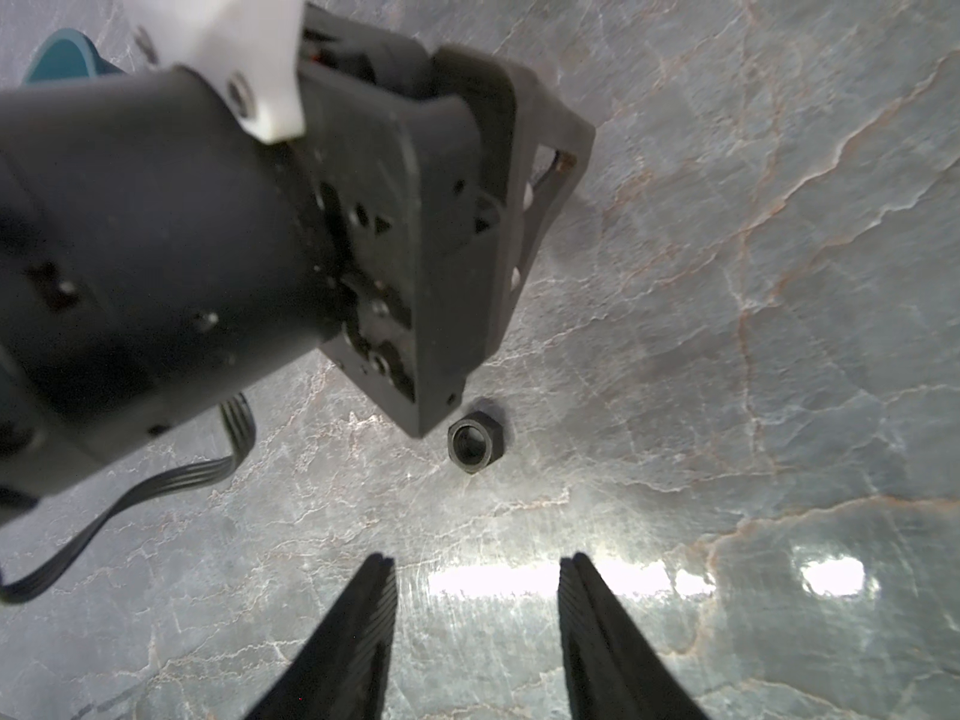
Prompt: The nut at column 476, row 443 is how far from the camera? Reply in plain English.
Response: In this image, the depth of the nut at column 476, row 443 is roughly 6.6 in.

